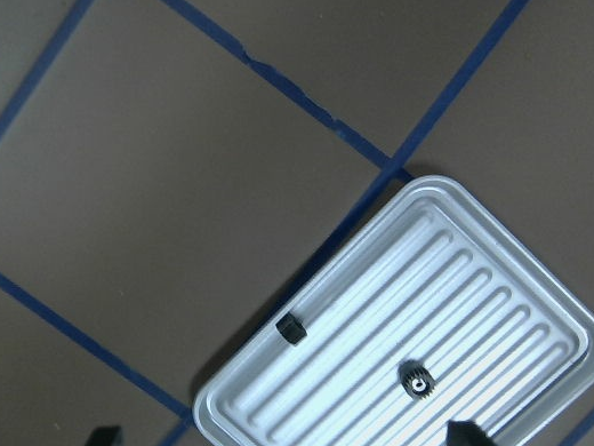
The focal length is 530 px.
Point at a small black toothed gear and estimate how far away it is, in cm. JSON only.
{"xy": [416, 379], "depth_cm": 39.0}
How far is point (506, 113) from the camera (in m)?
0.36
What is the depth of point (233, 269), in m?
0.39
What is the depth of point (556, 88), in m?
0.36
